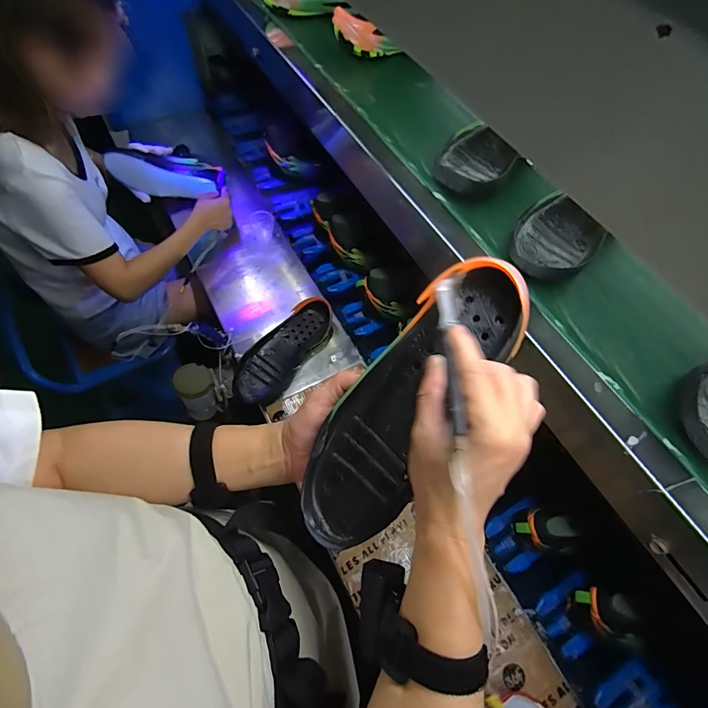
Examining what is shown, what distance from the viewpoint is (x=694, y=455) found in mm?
356

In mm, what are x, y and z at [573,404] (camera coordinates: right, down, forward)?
(403, 92, 714)

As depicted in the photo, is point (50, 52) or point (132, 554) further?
point (50, 52)

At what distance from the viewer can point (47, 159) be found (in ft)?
2.16

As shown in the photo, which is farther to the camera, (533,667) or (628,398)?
(533,667)

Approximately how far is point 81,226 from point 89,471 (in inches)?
21.45

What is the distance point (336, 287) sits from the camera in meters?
0.96

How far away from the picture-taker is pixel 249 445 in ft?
1.29

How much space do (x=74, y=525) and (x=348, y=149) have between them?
40.41 inches

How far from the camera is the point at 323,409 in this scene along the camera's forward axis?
0.37 metres

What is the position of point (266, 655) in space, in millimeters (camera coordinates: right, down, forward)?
(-67, 231, 298)

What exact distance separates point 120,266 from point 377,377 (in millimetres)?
654

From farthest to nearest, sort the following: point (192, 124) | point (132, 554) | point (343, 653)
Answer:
point (192, 124) > point (343, 653) > point (132, 554)

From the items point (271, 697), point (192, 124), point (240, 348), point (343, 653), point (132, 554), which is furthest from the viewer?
point (192, 124)

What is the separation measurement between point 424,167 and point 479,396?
16.45 inches

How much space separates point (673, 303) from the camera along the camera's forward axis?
434 millimetres

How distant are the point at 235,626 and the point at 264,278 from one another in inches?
29.39

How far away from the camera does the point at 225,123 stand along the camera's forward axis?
121.1 centimetres

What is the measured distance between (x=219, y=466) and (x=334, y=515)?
0.408ft

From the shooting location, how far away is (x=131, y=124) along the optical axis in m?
1.10

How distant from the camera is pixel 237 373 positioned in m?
0.77

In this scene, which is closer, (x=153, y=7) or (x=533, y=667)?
(x=533, y=667)

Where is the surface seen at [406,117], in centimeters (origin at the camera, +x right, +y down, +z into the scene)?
(8.2, -36.5, 61.6)
